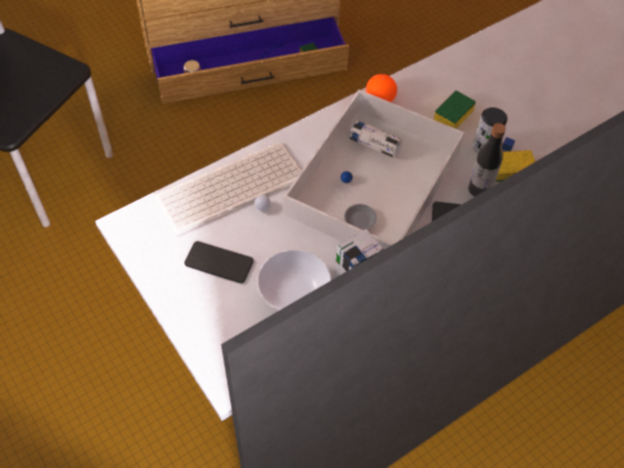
A straight line from the phone at (218, 261) to the bowl at (360, 216) would be 0.36 meters long.
The bowl at (360, 216) lies at roughly 1.99 meters from the camera.
In camera coordinates, the bottle at (487, 162) has a depth of 1.93 meters.
The 3D distance between the bottle at (487, 162) and the sponge at (454, 109) comes to 0.28 meters.
The surface at (160, 124) is at a depth of 3.29 meters.
The photo places the phone at (218, 261) at a depth of 1.91 meters.
The direct distance between the surface at (160, 124) and the surface at (338, 147) works out to 1.37 meters.
